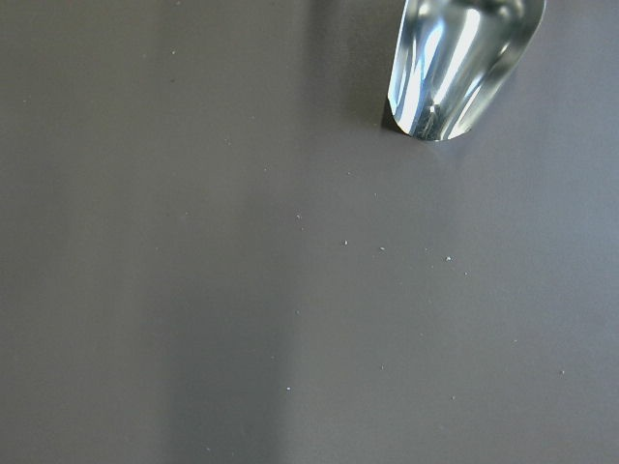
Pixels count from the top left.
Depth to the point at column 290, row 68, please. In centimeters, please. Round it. Somewhere near 37 centimeters.
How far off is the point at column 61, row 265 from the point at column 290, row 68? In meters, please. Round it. My estimate is 0.24 meters.
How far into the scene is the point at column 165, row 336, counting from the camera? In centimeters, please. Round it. Roughly 35 centimeters.
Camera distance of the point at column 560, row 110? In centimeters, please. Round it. I'd say 36 centimeters.
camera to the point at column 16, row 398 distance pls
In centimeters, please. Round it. The camera is 35 centimeters from the point at column 16, row 398.
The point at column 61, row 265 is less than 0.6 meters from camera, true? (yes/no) Yes
